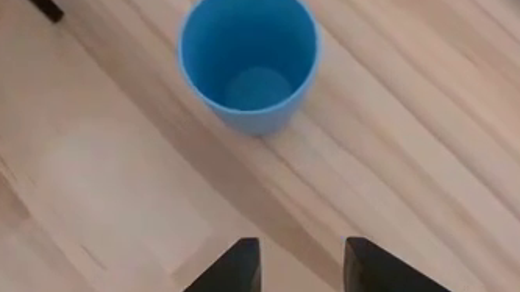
What's the hand-relative offset to the blue cup @ (250,41)? I need it in cm. Head 1.8 cm left, 1.5 cm up and 26.1 cm forward.
